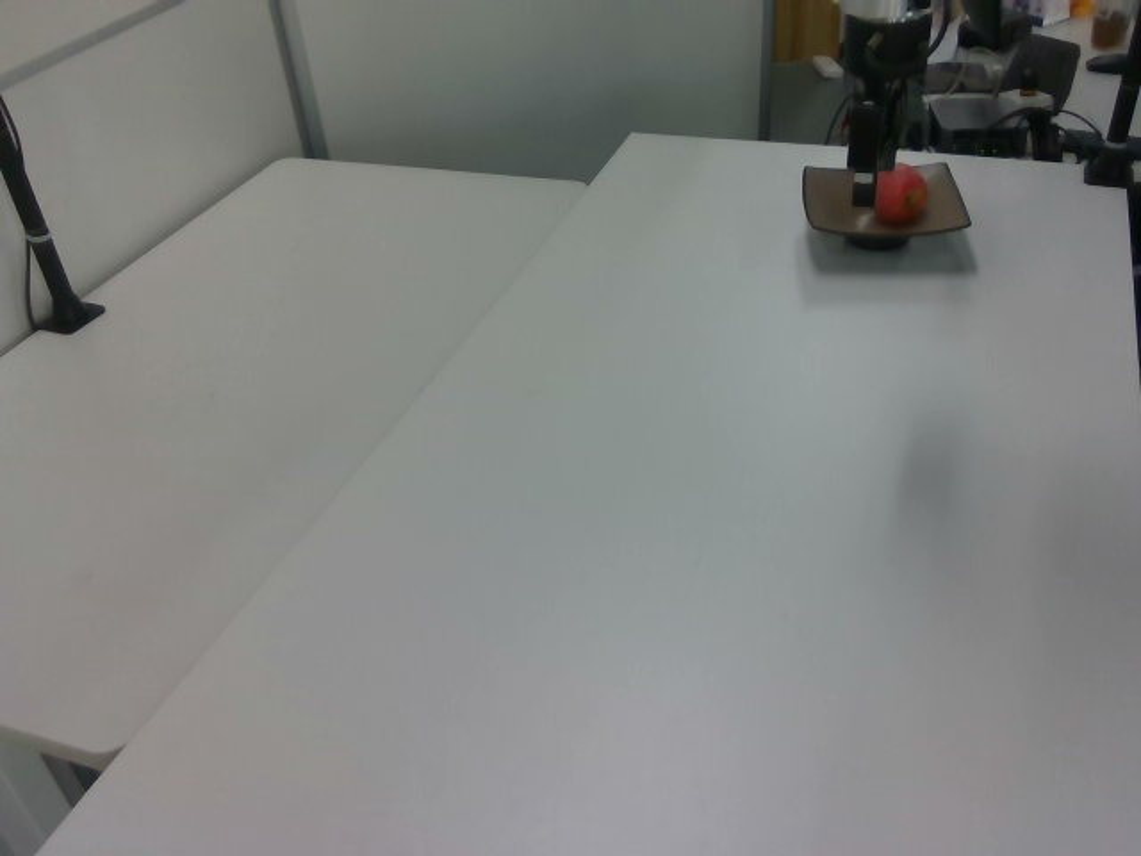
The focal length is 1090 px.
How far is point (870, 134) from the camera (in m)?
0.97
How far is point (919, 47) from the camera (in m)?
0.96
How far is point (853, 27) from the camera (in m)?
0.97
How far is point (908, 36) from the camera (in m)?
0.95
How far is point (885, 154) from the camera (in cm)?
109.1
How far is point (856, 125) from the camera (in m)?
0.97
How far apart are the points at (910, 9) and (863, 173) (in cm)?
14.6
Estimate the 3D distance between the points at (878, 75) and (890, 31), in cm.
3.9
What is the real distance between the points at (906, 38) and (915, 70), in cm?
3.3
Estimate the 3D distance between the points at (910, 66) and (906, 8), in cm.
5.5
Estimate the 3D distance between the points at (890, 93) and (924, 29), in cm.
6.2
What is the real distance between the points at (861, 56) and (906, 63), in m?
0.04
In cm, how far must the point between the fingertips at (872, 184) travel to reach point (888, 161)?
4.5
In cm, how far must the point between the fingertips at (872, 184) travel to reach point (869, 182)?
6.2
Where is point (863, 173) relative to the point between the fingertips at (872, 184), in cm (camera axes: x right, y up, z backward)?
-2.5, -0.4, 6.0
